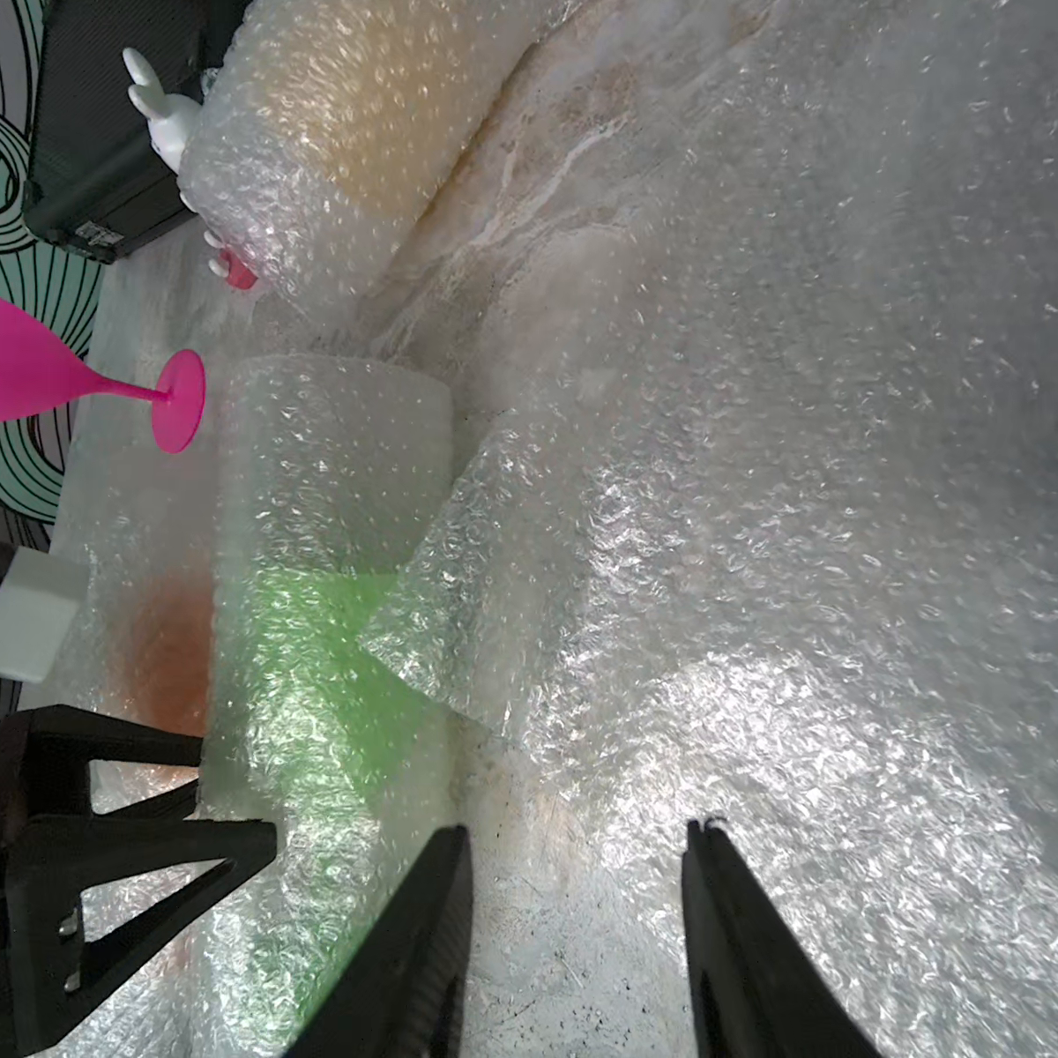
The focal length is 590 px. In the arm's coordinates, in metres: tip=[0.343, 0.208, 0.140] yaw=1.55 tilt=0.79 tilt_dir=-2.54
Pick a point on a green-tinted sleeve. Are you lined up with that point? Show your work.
Green-tinted sleeve: at (334, 459)
Where the gripper would land if it went straight down: (760, 735)
Error right in the picture ~ -0.155 m
Error up in the picture ~ 0.098 m
Picture right, in the arm's axes = (cos(yaw), sin(yaw)) = (cos(1.55), sin(1.55)) = (0.021, 1.000)
Picture up, in the arm's axes = (-sin(yaw), cos(yaw)) = (-1.000, 0.021)
Move = error right * picture right + error up * picture up = -0.155 * (0.021, 1.000) + 0.098 * (-1.000, 0.021) = (-0.101, -0.153) m
Target = tip + move = (0.343, 0.208) + (-0.101, -0.153) = (0.242, 0.055) m
Length of the move = sqrt((-0.101)**2 + (-0.153)**2) = 0.183 m
Lined up (within 0.02 m)? 0.183 >= 0.02, so no
